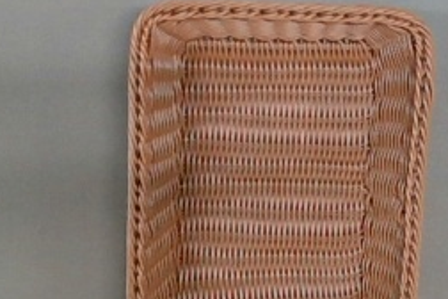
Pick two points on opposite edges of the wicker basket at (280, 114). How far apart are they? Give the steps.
True span ≈ 24.1 cm
Edge pixels: (131, 199), (420, 202)
Apparent span = sqrt((420 - 131)^2 + (202 - 199)^2) = 289 px
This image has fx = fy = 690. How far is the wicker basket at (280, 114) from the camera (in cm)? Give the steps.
Distance = focal length * true span / apparent span = 690 * 24.1 / 289 = 57.5 cm
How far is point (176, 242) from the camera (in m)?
0.63
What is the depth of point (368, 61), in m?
0.61
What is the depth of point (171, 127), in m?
0.60
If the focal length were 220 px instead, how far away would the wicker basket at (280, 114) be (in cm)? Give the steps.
Distance = focal length * true span / apparent span = 220 * 24.1 / 289 = 18.3 cm
